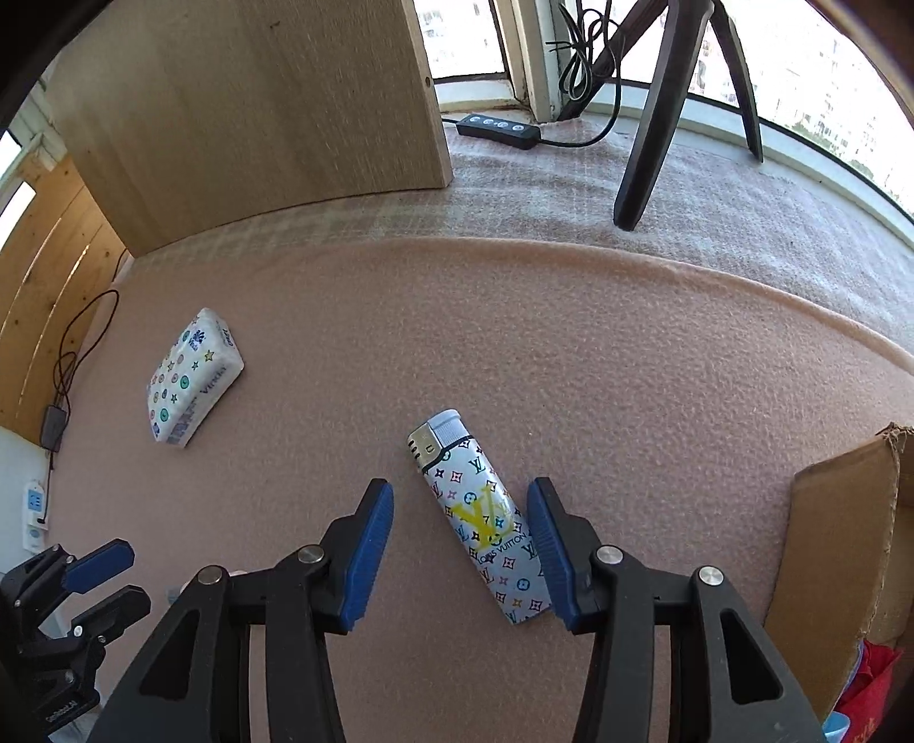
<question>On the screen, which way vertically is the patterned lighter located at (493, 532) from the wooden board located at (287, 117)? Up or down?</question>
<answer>Down</answer>
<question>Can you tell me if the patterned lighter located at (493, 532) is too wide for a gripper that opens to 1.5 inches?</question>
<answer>Nope</answer>
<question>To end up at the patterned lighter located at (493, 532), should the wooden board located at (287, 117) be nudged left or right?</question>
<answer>Right</answer>
